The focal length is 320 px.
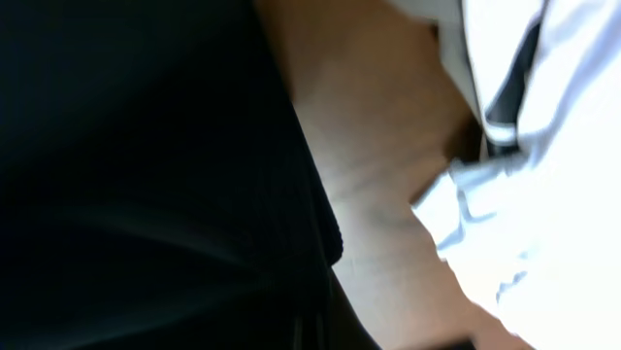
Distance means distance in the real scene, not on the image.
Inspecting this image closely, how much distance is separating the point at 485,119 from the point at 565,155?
0.128 ft

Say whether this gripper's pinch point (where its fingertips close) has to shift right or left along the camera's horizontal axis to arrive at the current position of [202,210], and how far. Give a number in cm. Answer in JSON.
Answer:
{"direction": "left", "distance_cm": 6.2}

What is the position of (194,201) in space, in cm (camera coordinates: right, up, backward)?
(-6.7, -1.7, -18.5)

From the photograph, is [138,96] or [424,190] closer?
[138,96]

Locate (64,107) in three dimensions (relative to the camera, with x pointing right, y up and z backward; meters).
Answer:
(-0.119, 0.032, -0.153)

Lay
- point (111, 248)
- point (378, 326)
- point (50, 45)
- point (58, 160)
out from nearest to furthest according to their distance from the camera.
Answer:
1. point (50, 45)
2. point (58, 160)
3. point (111, 248)
4. point (378, 326)

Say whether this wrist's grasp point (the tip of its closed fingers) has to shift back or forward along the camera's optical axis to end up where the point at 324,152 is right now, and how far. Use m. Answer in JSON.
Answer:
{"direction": "forward", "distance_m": 0.088}

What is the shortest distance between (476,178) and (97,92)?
0.202m

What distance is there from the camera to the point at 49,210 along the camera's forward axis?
7.06 inches

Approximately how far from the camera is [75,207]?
7.09 inches

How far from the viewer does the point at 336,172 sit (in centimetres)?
19.0

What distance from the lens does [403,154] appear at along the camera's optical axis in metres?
0.189

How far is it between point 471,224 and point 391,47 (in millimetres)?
121

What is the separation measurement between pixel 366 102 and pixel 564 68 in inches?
3.38

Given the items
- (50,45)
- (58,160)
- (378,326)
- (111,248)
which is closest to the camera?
(50,45)

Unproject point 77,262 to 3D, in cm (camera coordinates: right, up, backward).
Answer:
(-14.2, -5.5, -19.2)

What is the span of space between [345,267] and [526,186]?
12.8 centimetres

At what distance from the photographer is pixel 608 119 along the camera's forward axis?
14.0 centimetres

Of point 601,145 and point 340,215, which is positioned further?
point 340,215

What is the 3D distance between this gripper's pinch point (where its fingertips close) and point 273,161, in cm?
9.7

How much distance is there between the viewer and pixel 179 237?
189 mm

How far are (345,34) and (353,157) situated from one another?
0.222 ft

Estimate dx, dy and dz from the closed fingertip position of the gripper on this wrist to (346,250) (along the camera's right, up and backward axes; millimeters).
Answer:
(28, -20, -129)

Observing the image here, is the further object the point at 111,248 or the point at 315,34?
the point at 111,248

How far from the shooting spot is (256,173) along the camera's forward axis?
183mm

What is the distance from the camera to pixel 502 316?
9.77 inches

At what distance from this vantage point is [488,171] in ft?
0.556
